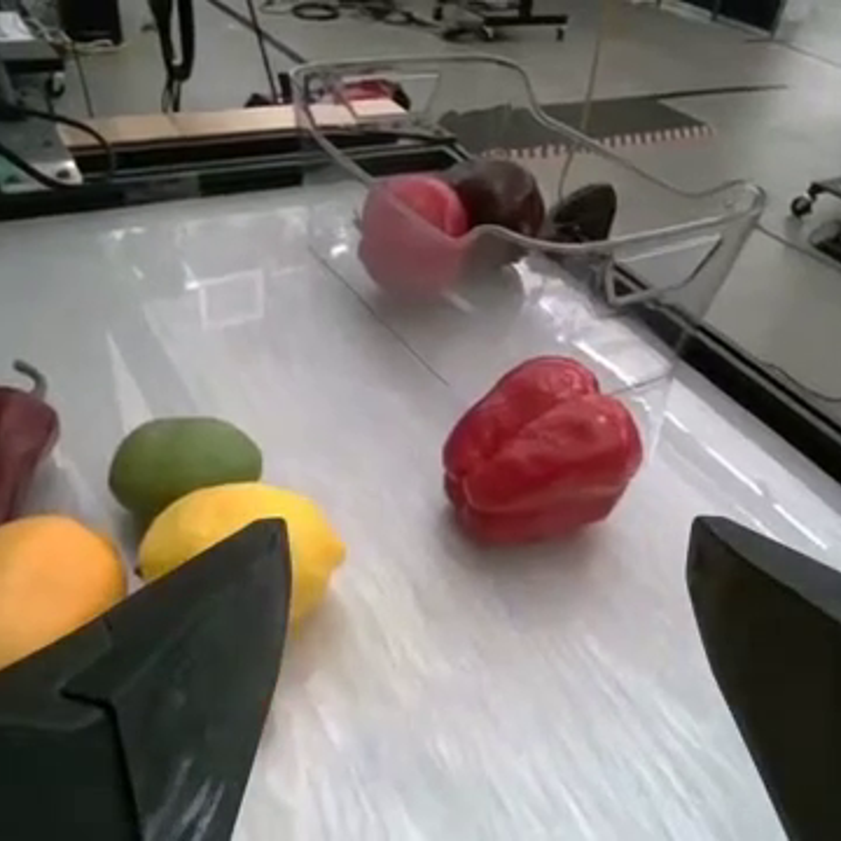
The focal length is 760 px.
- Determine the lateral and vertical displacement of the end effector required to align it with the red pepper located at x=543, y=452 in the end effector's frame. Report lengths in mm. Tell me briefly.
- Go 37 millimetres to the right and 57 millimetres down.
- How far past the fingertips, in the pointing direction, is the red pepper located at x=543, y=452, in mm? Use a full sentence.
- The remaining forward travel before the fingers are even with the red pepper located at x=543, y=452 is 177 millimetres.
